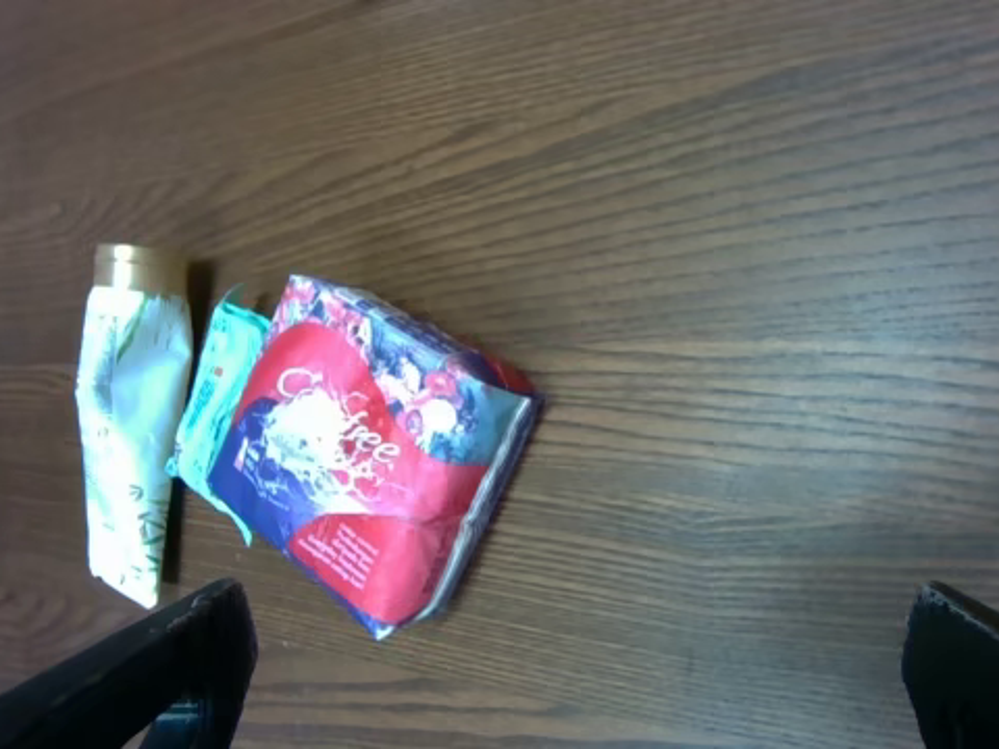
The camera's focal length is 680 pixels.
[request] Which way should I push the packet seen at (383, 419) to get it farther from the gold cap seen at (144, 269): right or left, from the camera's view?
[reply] Right
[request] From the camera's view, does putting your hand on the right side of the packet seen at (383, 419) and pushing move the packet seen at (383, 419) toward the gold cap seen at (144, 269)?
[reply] Yes
